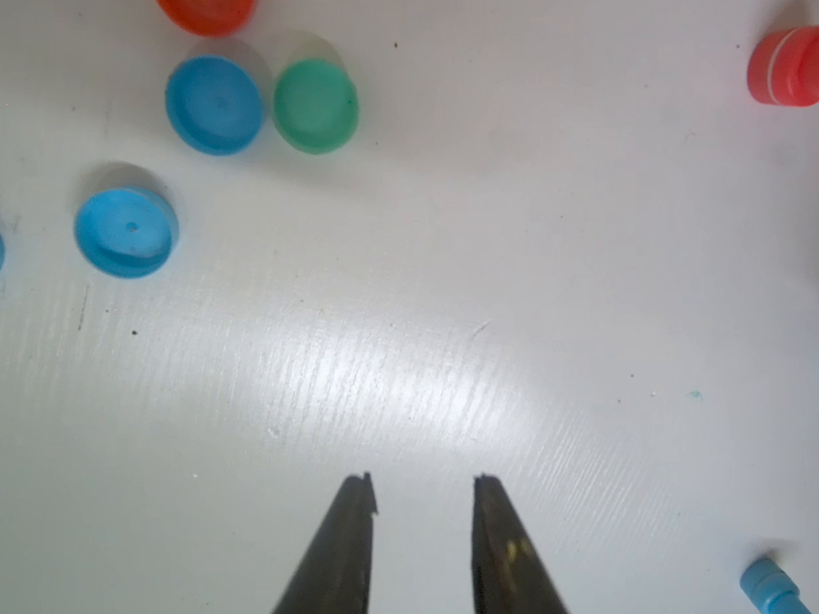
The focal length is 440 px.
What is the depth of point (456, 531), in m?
0.207
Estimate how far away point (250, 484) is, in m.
0.175
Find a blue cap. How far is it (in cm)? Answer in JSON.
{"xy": [127, 221], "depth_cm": 13.7}
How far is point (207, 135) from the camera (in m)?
0.134
